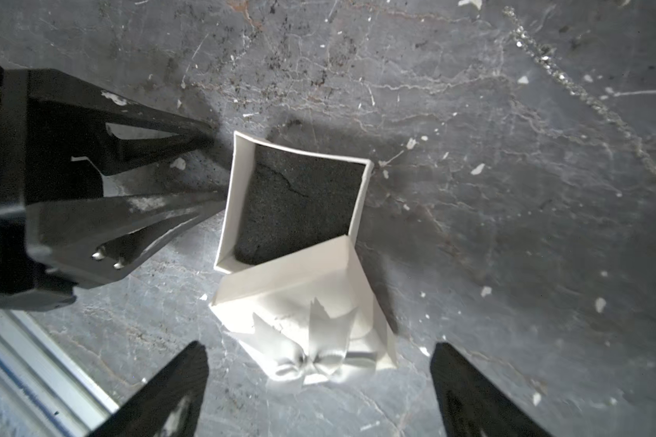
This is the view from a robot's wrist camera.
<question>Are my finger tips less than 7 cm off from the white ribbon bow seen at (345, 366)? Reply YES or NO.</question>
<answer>YES</answer>
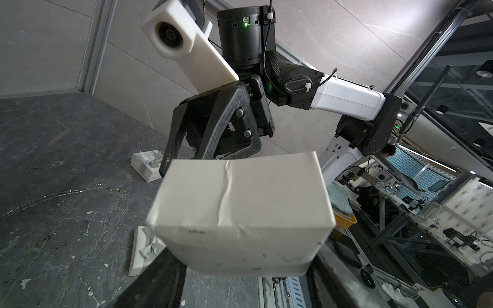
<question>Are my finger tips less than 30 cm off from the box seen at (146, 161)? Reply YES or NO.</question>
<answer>NO</answer>
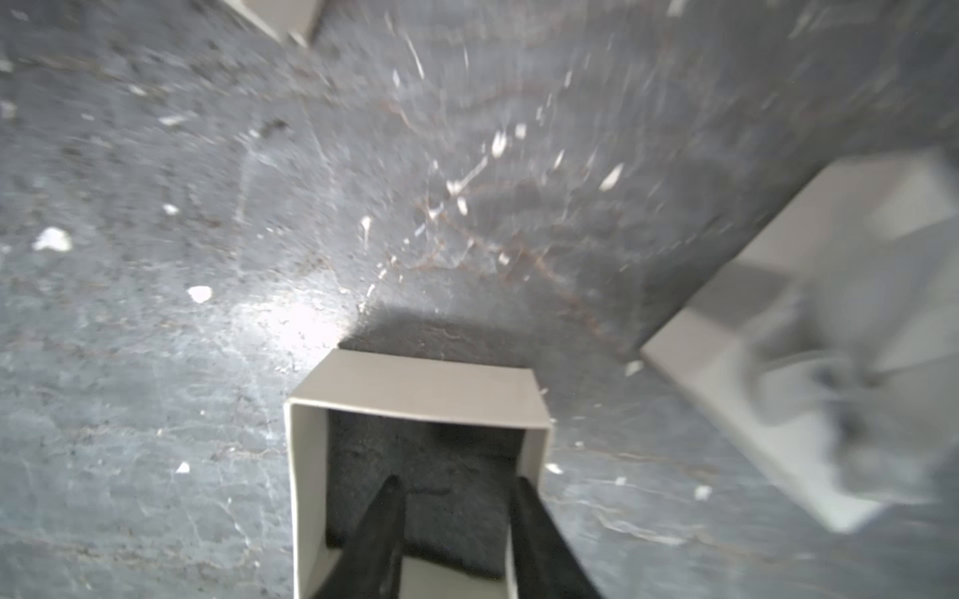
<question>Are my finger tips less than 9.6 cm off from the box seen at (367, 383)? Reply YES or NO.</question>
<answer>YES</answer>
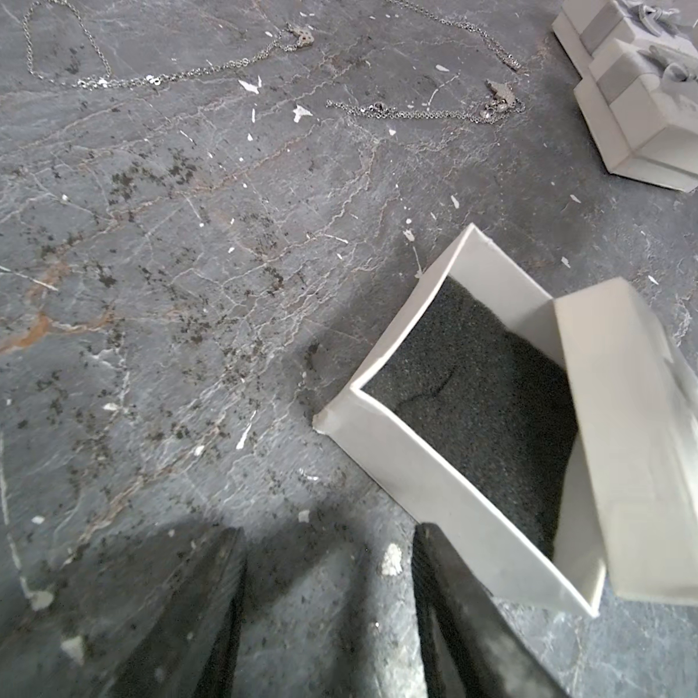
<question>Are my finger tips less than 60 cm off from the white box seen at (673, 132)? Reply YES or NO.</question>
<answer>YES</answer>
